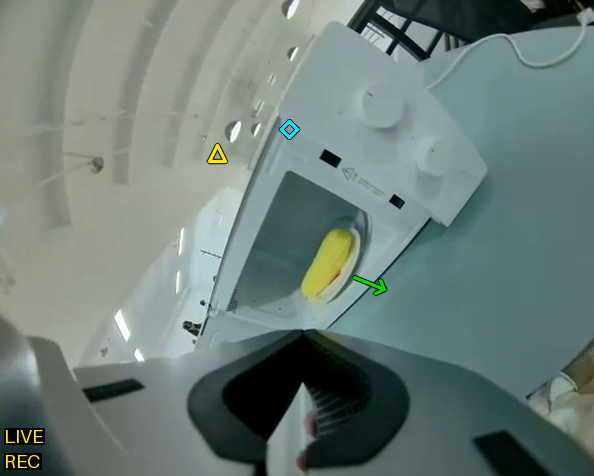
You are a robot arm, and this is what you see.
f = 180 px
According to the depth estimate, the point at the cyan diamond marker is 0.166 meters from the camera.
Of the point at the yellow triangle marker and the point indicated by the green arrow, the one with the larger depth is the point at the yellow triangle marker.
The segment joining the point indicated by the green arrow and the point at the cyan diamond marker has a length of 0.274 meters.
